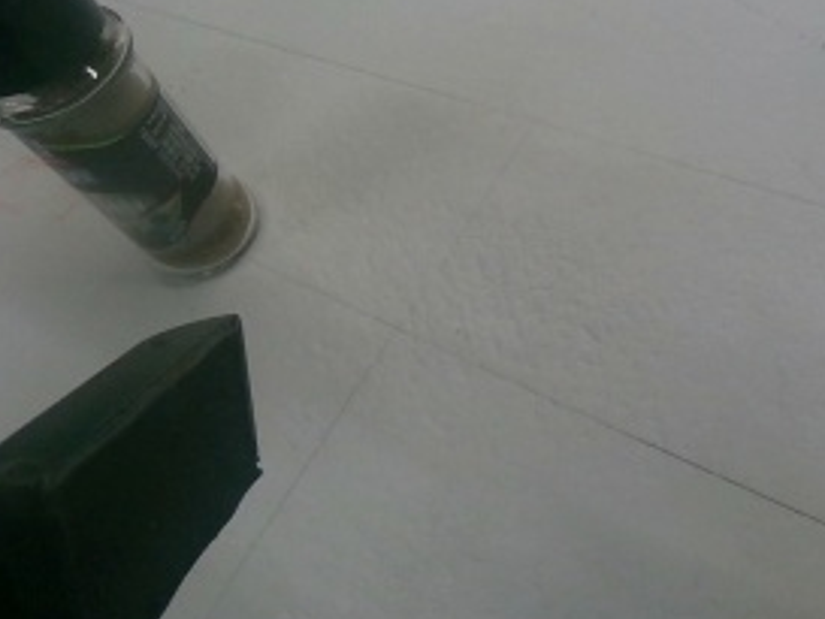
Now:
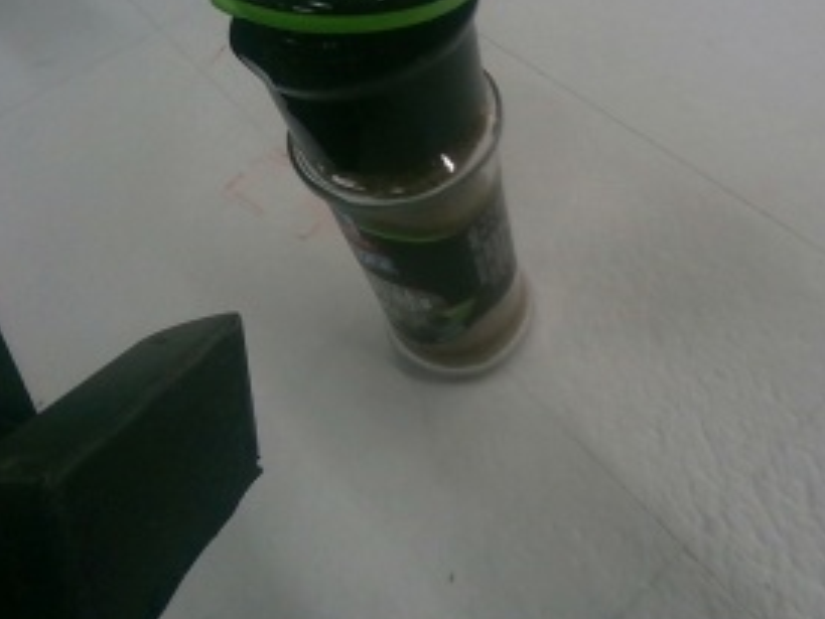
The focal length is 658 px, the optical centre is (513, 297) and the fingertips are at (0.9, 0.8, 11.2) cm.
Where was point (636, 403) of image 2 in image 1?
[349, 248]
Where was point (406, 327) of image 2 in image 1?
[141, 237]
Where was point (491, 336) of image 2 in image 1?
[219, 229]
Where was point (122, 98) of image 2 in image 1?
out of view
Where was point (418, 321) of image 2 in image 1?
[145, 225]
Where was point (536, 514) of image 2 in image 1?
[287, 347]
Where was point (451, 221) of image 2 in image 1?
[120, 125]
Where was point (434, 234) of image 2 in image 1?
[109, 137]
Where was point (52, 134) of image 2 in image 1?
out of view
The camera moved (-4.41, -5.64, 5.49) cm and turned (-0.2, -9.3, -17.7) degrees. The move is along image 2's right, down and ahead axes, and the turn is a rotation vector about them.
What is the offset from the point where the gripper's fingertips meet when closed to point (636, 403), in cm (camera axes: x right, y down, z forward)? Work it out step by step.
Same point in image 1: (349, 248)
Lens distortion: small
Corrected for the turn = (349, 248) rotated by (0.2, 9.3, 17.7) degrees = (480, 217)
Parallax in y = 217 - 403 = -186 px
Pixels from centre = 217 - 297 = -80 px
Depth = (focal length * move down - pixels from centre * move ahead) / parallax = (658 * (-5.64) - (-80) * 5.49) / (-186) = (-3711.12 - (-439.2)) / (-186) = -3271.92 / (-186) = 17.6 cm
Right of the camera = (x - centre x) * depth / focal length = (636 - 513) * 17.6 / 658 = 3.3 cm
Down from the camera = (y - centre y) * depth / focal length = (403 - 297) * 17.6 / 658 = 2.8 cm
Offset = (right, down, depth) - fingertips = (3.3, 2.8, 17.6) - (0.9, 0.8, 11.2) = (2.4, 2.0, 6.4) cm
Between the fingers? no
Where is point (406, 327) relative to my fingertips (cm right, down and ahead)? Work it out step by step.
Same point in image 1: (141, 237)
Lens distortion: small
Corrected for the turn = (141, 237) rotated by (0.2, 9.3, 17.7) degrees = (302, 152)
Parallax in y = 152 - 327 = -175 px
Pixels from centre = 152 - 297 = -145 px
Depth = (focal length * move down - pixels from centre * move ahead) / parallax = (658 * (-5.64) - (-145) * 5.49) / (-175) = (-3711.12 - (-796.05)) / (-175) = -2915.07 / (-175) = 16.7 cm
Right of the camera = (x - centre x) * depth / focal length = (406 - 513) * 16.7 / 658 = -2.7 cm
Down from the camera = (y - centre y) * depth / focal length = (327 - 297) * 16.7 / 658 = 0.8 cm
Offset = (right, down, depth) - fingertips = (-2.7, 0.8, 16.7) - (0.9, 0.8, 11.2) = (-3.6, 0.0, 5.5) cm
Between the fingers? no
